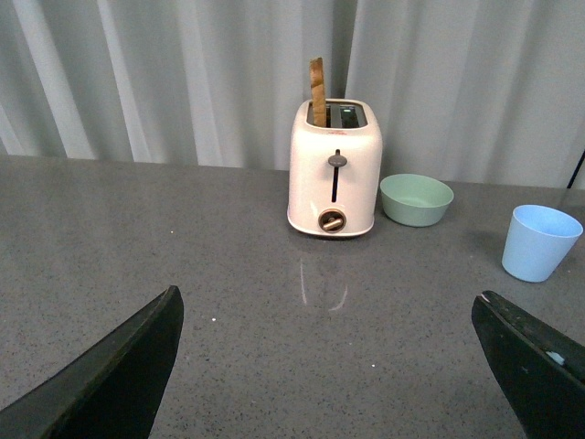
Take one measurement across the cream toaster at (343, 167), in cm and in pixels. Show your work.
Physical size ≈ 12.5 cm
Opposite edges: (289, 165), (380, 170)
Apparent size = √((380 - 289)² + (170 - 165)²) = 91 px
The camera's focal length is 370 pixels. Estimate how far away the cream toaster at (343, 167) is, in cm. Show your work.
Distance from the camera = focal length · physical size / apparent size = 370 · 12.5 / 91 = 50.8 cm
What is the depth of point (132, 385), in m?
0.075
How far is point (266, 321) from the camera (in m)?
0.418
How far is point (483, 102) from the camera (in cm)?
67.5
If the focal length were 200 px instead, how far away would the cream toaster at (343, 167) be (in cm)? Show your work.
Distance from the camera = focal length · physical size / apparent size = 200 · 12.5 / 91 = 27.5 cm
